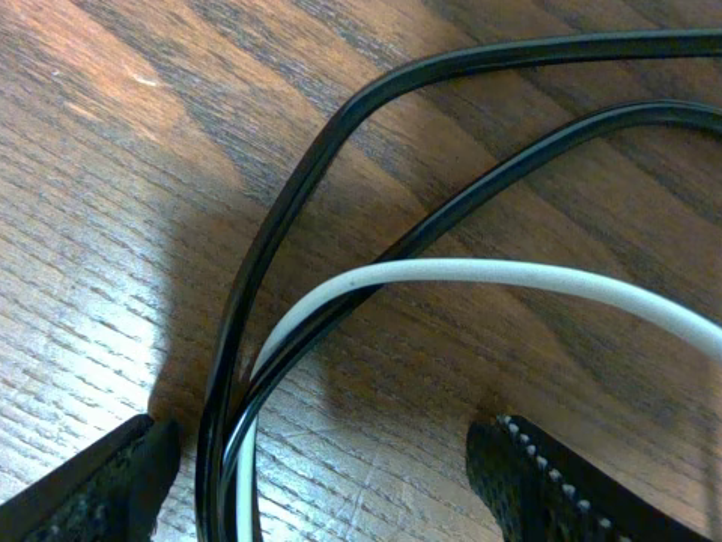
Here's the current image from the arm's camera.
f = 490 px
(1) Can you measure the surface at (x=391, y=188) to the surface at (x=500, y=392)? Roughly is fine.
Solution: 2 inches.
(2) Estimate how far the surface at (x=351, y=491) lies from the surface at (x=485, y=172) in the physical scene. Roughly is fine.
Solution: 3 inches.
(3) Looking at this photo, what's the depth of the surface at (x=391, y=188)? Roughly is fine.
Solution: 4 inches.
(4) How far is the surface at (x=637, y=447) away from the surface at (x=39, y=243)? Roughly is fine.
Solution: 5 inches.
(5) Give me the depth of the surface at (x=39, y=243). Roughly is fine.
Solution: 3 inches.
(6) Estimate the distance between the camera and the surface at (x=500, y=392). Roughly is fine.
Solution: 4 inches.
